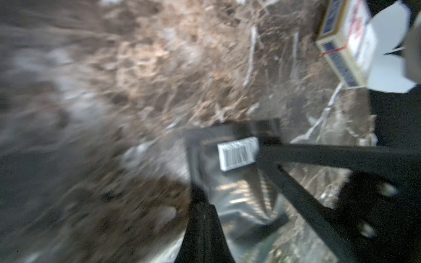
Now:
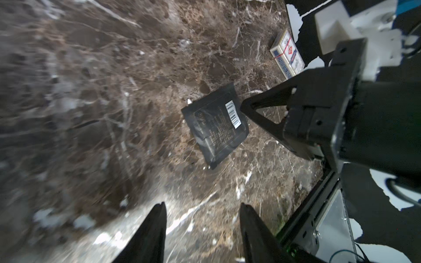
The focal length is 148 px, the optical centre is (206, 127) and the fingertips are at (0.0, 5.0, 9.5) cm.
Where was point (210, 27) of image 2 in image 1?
[189, 71]
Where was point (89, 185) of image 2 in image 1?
out of view
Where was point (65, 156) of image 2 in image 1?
out of view
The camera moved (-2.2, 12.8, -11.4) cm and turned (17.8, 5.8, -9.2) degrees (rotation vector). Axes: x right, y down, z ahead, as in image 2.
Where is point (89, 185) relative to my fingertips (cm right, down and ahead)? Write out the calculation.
Same point in image 1: out of view, so can't triangulate
Estimated depth ~ 11.9 cm
Right of the camera ~ -9.5 cm
Down from the camera ~ 4.4 cm
Offset = (right, down, depth) - fingertips = (-9.5, 4.4, 11.9) - (0.0, 5.0, 9.5) = (-9.5, -0.6, 2.4) cm
Between the fingers? no
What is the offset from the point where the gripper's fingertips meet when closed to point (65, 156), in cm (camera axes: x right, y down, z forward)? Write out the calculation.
Same point in image 1: out of view, so can't triangulate
Estimated depth ~ 11.3 cm
Right of the camera = (x - centre x) * depth / focal length = (65 - 206) * 11.3 / 148 = -10.8 cm
Down from the camera = (y - centre y) * depth / focal length = (156 - 127) * 11.3 / 148 = 2.2 cm
Offset = (right, down, depth) - fingertips = (-10.8, 2.2, 11.3) - (0.0, 5.0, 9.5) = (-10.8, -2.8, 1.8) cm
Between the fingers? no
